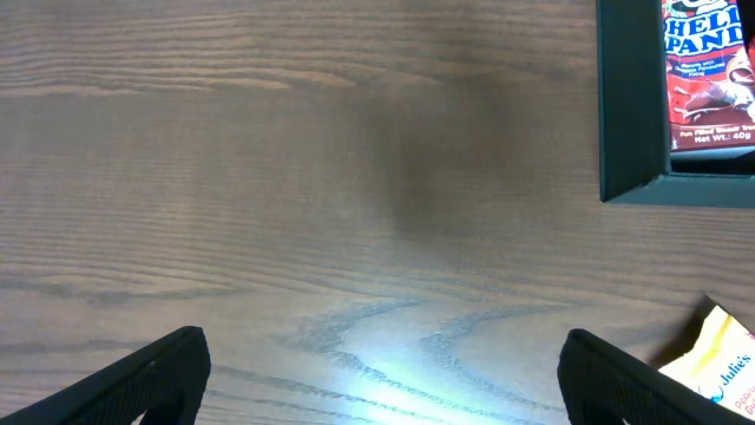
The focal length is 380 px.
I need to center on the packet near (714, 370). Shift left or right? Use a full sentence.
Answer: The packet near (714, 370) lies to the gripper's right.
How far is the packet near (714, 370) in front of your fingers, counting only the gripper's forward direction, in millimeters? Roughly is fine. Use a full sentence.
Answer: The axial distance from the jaws to the packet near (714, 370) is 107 mm.
